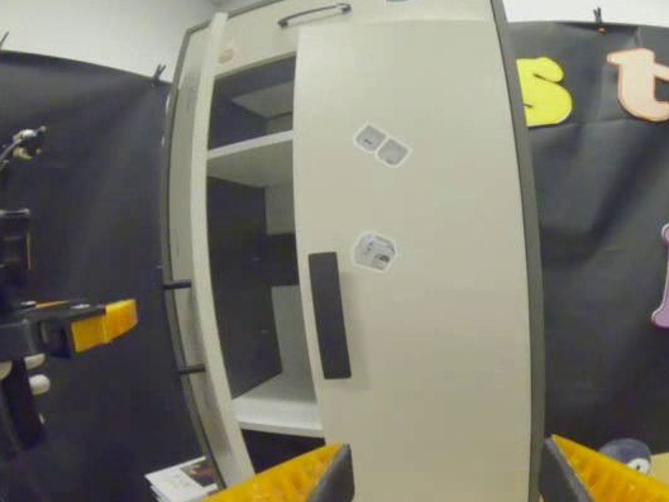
Find the distance between pixel (578, 404) and the camera. Answer in a sentence. The distance from the camera to pixel (578, 404) is 85.6 centimeters.
quick q: pixel (506, 425) farther from cam than pixel (567, 292)? no
what depth is pixel (653, 38) at
Answer in a sentence. From the viewpoint of this photo, pixel (653, 38) is 77.3 centimeters away.
Guess how far pixel (254, 151) is from the lens. Answer in a sentence. The distance between the lens and pixel (254, 151) is 56.2 centimeters.
